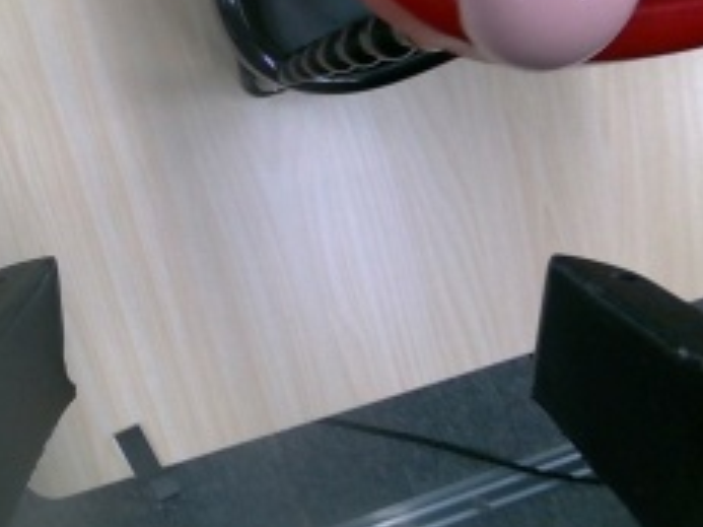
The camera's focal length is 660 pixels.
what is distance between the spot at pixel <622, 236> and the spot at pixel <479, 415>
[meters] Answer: 0.848
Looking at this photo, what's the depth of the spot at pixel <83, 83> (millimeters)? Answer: 414
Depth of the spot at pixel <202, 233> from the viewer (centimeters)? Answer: 45.8
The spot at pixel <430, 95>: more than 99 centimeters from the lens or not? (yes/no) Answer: No.
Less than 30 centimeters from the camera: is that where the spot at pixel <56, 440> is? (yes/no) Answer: No.
